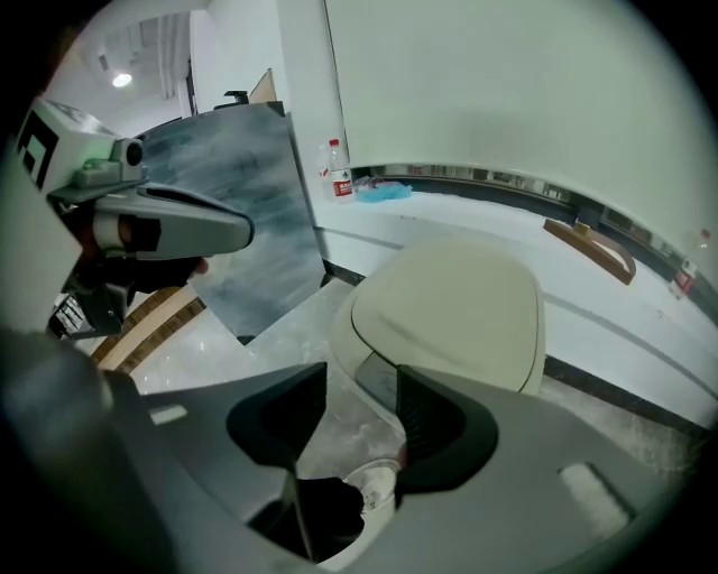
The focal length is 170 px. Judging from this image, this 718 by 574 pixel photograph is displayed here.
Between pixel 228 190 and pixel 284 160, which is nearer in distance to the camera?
pixel 228 190

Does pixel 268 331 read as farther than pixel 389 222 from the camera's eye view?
Yes

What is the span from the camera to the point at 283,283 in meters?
0.672

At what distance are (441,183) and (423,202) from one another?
16.3 centimetres

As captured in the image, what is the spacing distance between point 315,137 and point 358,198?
30.3 cm

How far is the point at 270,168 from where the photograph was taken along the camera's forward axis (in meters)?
0.466

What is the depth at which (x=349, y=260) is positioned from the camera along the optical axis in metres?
0.730

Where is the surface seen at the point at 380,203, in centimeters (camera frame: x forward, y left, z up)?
(54.3, -6.4, 26.9)

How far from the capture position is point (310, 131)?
0.493m

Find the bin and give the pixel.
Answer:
(460,309)

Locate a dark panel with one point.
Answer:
(376,383)

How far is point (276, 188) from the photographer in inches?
20.12

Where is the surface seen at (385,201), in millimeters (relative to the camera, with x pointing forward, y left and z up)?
(557, -81, 286)

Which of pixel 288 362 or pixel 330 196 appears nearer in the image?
pixel 288 362

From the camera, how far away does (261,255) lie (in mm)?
562

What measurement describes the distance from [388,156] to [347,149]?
0.727ft

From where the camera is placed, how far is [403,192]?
0.570 meters

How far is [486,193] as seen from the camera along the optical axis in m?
0.471

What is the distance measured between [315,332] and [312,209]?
506 millimetres
